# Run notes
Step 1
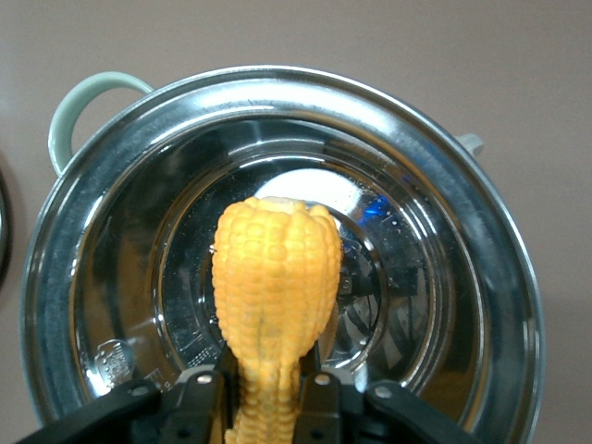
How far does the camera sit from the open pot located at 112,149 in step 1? 16.7 cm
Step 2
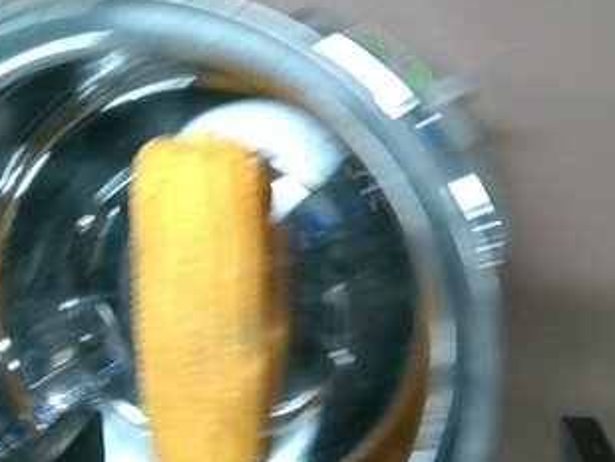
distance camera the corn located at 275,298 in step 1 13.1 cm
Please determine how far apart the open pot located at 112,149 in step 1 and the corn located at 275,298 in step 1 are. 10.7 cm
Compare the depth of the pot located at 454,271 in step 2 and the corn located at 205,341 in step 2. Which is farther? the corn
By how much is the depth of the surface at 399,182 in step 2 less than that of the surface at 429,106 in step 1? 4.2 cm
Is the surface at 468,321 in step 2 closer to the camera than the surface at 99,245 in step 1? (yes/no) no
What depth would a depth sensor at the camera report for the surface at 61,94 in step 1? 33.1 cm
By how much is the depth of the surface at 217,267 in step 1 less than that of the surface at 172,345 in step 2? 15.5 cm
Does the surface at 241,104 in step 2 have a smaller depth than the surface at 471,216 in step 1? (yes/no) no
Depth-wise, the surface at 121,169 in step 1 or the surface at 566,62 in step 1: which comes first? the surface at 121,169 in step 1
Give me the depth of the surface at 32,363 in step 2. 35.1 cm
